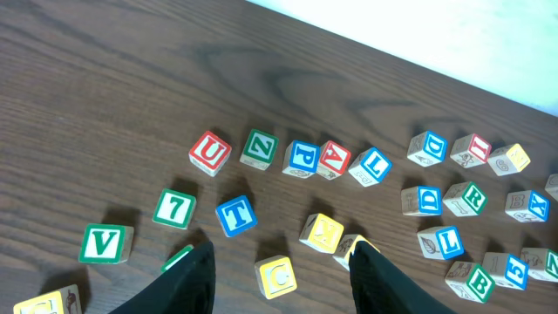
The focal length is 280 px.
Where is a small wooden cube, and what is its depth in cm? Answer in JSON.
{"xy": [274, 269], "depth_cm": 25.7}
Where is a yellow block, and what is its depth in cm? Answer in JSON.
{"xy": [516, 153], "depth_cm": 37.1}
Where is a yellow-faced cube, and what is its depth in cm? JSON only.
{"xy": [323, 231], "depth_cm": 27.8}
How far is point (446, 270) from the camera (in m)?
0.334
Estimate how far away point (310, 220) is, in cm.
29.5
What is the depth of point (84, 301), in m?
0.241
